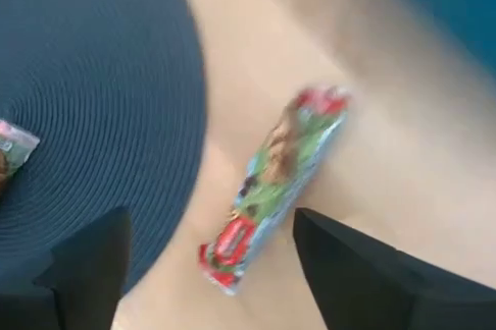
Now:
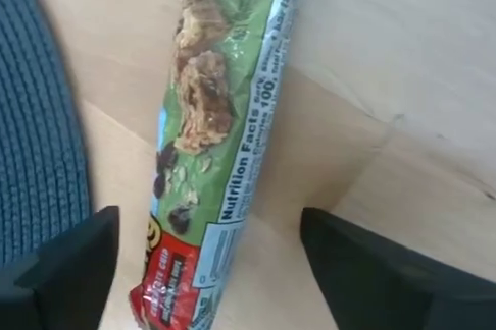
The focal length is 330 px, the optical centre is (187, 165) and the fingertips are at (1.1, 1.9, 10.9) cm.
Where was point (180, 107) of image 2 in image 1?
[267, 160]
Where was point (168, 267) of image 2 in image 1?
[237, 231]
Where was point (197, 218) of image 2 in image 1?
[261, 211]
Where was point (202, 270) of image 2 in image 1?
[255, 237]
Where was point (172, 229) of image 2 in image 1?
[247, 213]
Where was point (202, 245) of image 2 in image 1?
[259, 225]
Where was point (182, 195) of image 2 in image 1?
[256, 199]
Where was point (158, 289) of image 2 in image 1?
[227, 241]
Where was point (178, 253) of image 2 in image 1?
[246, 225]
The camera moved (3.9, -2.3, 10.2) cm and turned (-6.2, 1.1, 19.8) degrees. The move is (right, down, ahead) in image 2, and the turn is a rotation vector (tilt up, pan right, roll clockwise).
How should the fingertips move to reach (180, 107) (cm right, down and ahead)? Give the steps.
Match in image 1: (267, 160)
Lens distortion: small
Corrected for the turn = (267, 160) rotated by (6.2, -1.1, -19.8) degrees = (249, 99)
Parallax in x = 249 - 180 = 69 px
Pixels from centre = 249 - 187 = 62 px
Depth = (focal length * move right - pixels from centre * move ahead) / parallax = (330 * 3.9 - 62 * 10.2) / 69 = (1287 - 632.4) / 69 = 654.6 / 69 = 9.5 cm
Right of the camera = (x - centre x) * depth / focal length = (180 - 187) * 9.5 / 330 = -0.2 cm
Down from the camera = (y - centre y) * depth / focal length = (107 - 165) * 9.5 / 330 = -1.7 cm
Offset = (right, down, depth) - fingertips = (-0.2, -1.7, 9.5) - (1.1, 1.9, 10.9) = (-1.3, -3.6, -1.4) cm
Between the fingers? no
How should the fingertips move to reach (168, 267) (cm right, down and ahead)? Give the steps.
Match in image 1: (237, 231)
Lens distortion: small
Corrected for the turn = (237, 231) rotated by (6.2, -1.1, -19.8) degrees = (243, 176)
Parallax in y = 176 - 267 = -91 px
Pixels from centre = 176 - 165 = 11 px
Depth = (focal length * move down - pixels from centre * move ahead) / parallax = (330 * (-2.3) - 11 * 10.2) / (-91) = (-759 - 112.2) / (-91) = -871.2 / (-91) = 9.6 cm
Right of the camera = (x - centre x) * depth / focal length = (168 - 187) * 9.6 / 330 = -0.6 cm
Down from the camera = (y - centre y) * depth / focal length = (267 - 165) * 9.6 / 330 = 3.0 cm
Offset = (right, down, depth) - fingertips = (-0.6, 3.0, 9.6) - (1.1, 1.9, 10.9) = (-1.7, 1.1, -1.3) cm
Between the fingers? yes
